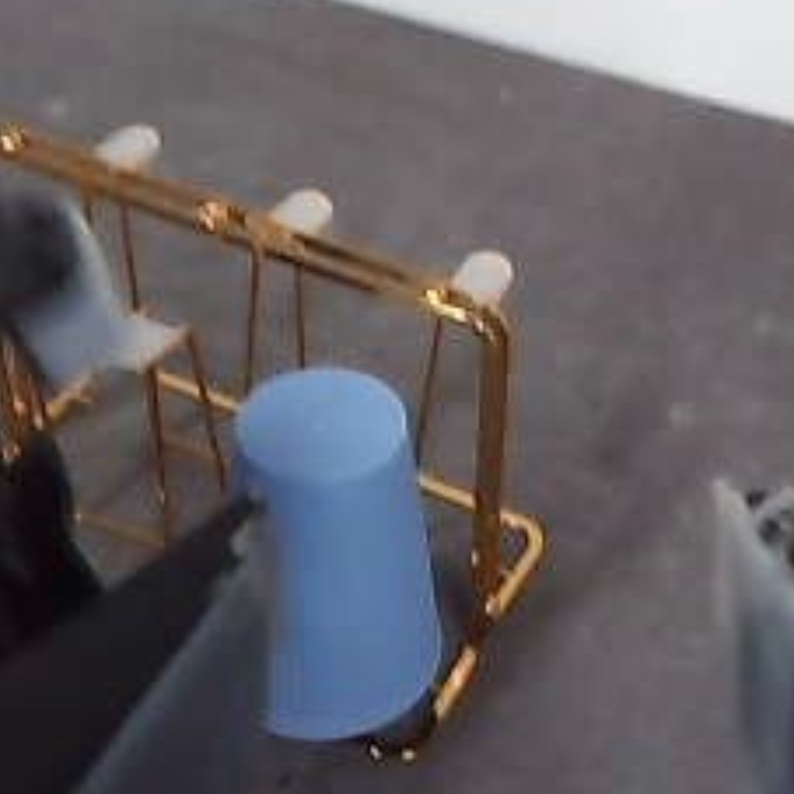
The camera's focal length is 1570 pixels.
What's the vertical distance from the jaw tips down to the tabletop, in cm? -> 40.6
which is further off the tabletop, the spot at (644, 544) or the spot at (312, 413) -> spot at (312, 413)
